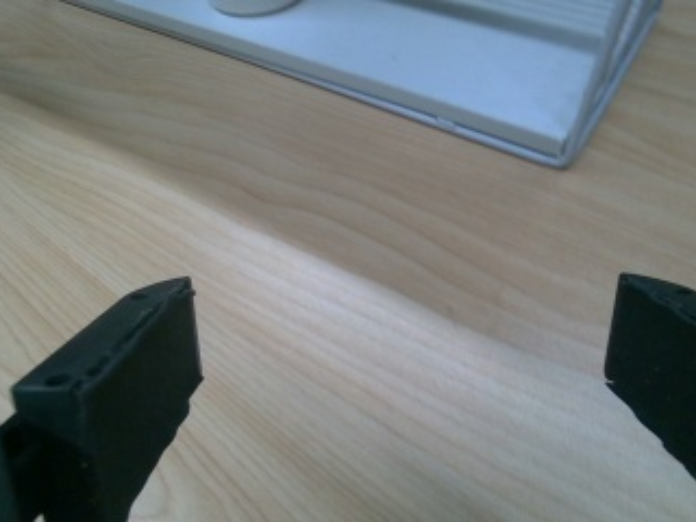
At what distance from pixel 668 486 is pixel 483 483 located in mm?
52

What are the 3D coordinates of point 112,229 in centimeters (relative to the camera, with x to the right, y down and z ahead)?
(-10.3, -1.4, 20.8)

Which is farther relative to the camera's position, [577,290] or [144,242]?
[144,242]

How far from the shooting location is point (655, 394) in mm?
77

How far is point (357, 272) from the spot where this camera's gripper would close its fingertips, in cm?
7.2

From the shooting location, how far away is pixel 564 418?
5.64 inches

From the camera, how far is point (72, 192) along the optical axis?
0.734 feet

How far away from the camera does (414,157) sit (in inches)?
8.64

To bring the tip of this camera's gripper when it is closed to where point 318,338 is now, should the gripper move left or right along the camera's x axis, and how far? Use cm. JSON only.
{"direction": "left", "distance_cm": 2.3}

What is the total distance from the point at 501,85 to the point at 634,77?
0.266 feet

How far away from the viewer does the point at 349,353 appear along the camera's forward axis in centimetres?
16.4

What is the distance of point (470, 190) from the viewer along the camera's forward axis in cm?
20.4

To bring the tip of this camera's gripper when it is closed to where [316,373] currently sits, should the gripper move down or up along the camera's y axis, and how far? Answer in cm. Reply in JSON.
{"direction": "down", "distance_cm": 2.9}

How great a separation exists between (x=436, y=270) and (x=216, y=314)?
8.4 centimetres

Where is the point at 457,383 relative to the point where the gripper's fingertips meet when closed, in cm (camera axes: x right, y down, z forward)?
(2.4, 3.2, 4.1)

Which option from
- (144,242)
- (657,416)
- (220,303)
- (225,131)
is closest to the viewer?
(657,416)

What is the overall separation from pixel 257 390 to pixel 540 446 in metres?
0.09

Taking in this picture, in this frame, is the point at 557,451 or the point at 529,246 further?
the point at 529,246

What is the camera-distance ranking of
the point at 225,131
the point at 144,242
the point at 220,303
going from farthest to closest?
the point at 225,131, the point at 144,242, the point at 220,303

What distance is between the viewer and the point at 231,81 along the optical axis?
269mm

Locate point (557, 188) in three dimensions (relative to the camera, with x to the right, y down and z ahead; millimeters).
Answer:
(90, -31, 200)

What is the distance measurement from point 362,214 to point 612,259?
0.10m

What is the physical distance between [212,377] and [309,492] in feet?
0.17

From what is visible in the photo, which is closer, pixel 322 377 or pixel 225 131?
pixel 322 377

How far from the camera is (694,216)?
0.18m

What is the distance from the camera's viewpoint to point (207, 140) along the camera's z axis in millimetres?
238

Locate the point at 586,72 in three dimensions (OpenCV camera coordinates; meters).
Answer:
(0.115, -0.091, 0.223)
